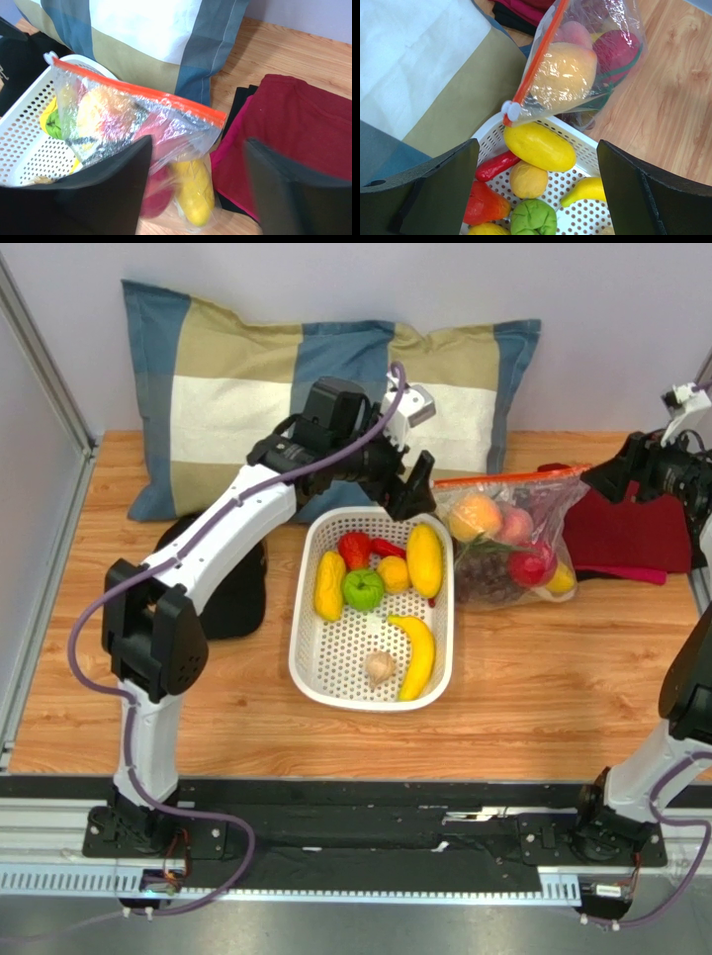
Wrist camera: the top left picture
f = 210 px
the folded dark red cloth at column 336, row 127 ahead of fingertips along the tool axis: 9.7 centimetres
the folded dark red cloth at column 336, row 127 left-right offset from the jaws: right: 19.8 centimetres
